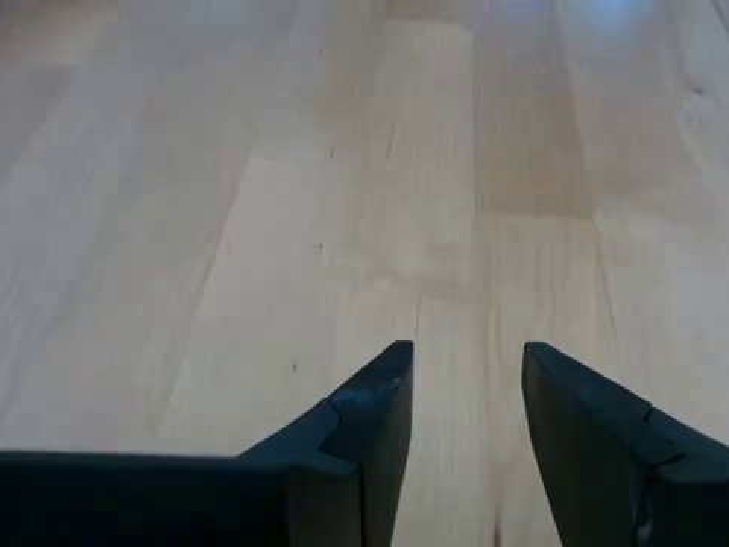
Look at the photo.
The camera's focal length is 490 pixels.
camera depth of the spot at (44, 430) (inches): 5.7
the spot at (362, 135) camera distance (inches): 8.0
Euclidean distance the spot at (246, 379) to the spot at (647, 28) (inches): 10.1
farther from lens, the spot at (324, 208) or the spot at (309, 369): spot at (324, 208)
